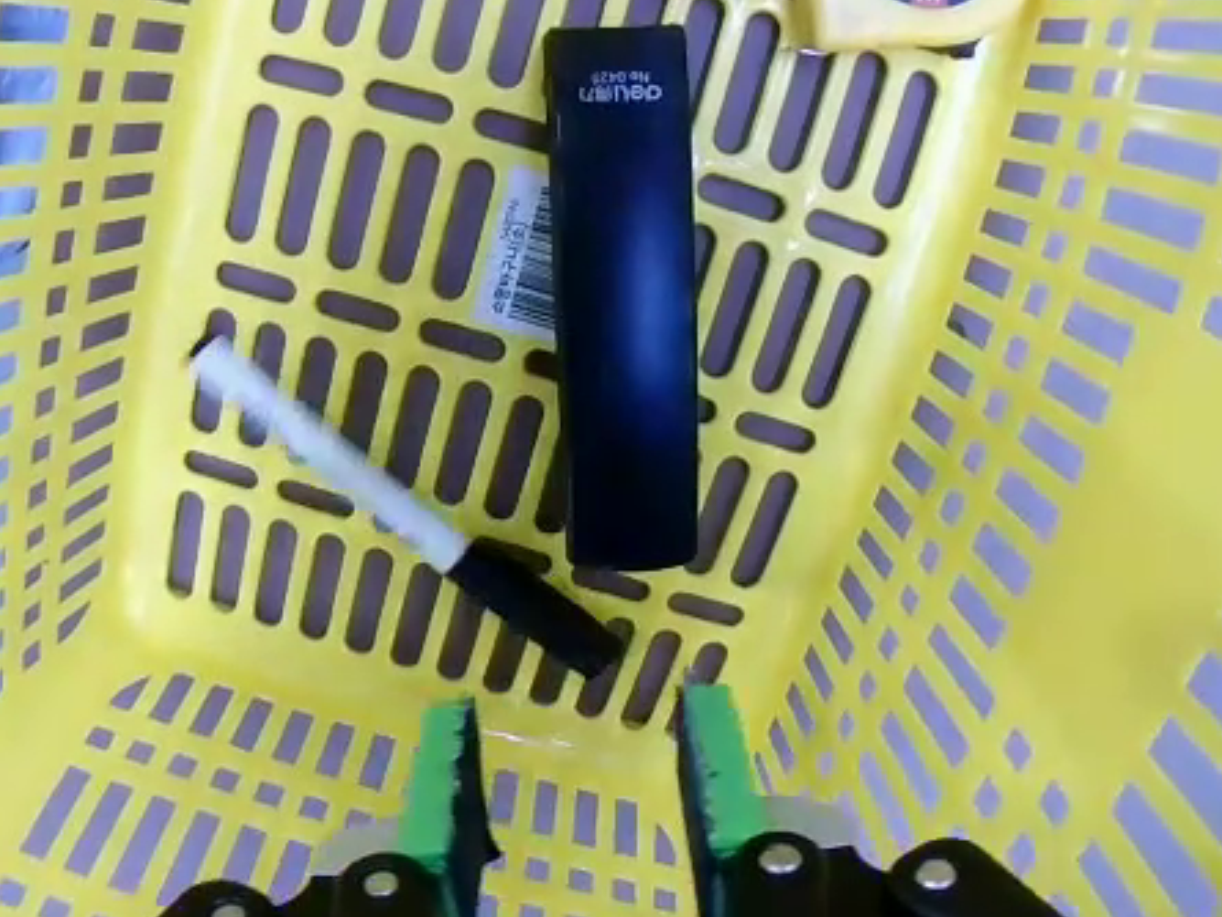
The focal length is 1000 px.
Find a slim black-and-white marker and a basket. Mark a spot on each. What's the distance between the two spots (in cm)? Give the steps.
Slim black-and-white marker: pixel (481, 569), depth ≈ 25.4 cm
Basket: pixel (28, 86), depth ≈ 16.5 cm
Gap across the image ≈ 13.0 cm
Depth gap = 25.4 − 16.5 = 8.9 cm
Distance = √(gap across the image² + depth gap²) = √(13.0² + 8.9²) = 15.8 cm
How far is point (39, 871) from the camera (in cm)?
20.3
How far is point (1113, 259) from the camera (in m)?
0.159
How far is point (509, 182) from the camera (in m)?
0.231
